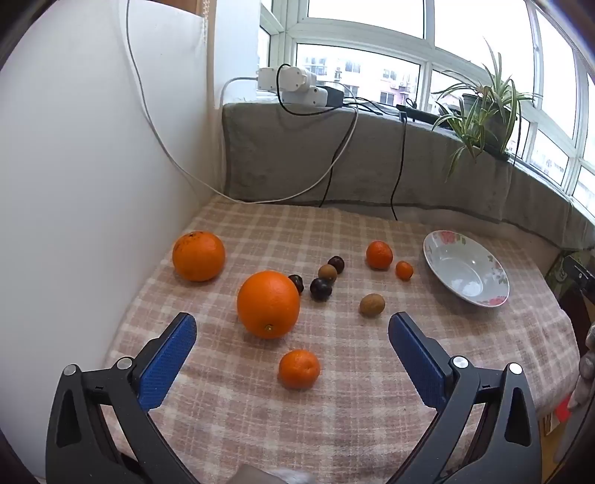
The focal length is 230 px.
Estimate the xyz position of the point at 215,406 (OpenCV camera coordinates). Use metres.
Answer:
(-0.071, 0.146, 0.163)

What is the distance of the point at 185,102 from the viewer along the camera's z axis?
29.2 centimetres

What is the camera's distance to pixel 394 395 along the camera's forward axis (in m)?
0.174

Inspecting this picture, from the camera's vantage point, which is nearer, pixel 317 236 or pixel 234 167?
pixel 317 236

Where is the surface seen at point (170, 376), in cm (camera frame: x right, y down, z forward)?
(-5.0, 5.3, 7.2)

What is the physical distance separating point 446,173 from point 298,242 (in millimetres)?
339

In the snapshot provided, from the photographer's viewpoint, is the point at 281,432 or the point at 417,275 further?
the point at 417,275

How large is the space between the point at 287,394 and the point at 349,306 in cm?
13.2

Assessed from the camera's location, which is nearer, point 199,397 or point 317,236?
point 199,397

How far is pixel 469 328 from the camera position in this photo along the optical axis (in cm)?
22.8

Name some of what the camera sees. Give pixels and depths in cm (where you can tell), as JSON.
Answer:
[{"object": "small mandarin", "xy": [300, 368], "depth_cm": 17.6}, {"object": "empty flowered plate", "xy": [438, 247], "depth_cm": 33.8}, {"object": "white wall", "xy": [93, 166]}]

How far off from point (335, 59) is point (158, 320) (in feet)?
4.080

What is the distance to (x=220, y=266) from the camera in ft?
0.945

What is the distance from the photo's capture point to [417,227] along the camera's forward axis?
423mm

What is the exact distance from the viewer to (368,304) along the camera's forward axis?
0.814 feet

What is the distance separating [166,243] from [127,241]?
0.093m

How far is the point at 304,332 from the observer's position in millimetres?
237

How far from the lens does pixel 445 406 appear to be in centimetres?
4.4
